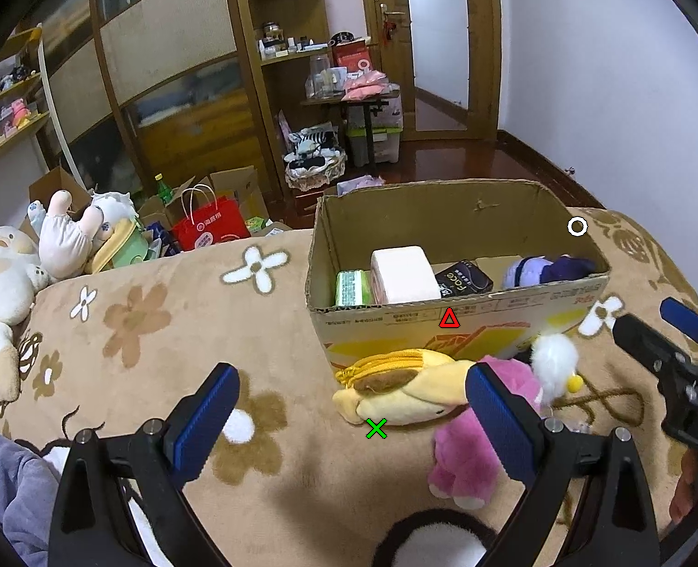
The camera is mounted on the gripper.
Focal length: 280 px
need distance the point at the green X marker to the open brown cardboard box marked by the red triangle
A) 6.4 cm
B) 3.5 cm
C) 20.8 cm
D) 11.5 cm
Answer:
D
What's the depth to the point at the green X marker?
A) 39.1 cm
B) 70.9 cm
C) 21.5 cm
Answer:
C
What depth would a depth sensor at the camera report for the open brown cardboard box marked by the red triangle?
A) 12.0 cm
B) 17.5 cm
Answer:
B
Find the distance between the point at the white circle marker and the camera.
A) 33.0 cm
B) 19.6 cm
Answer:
B
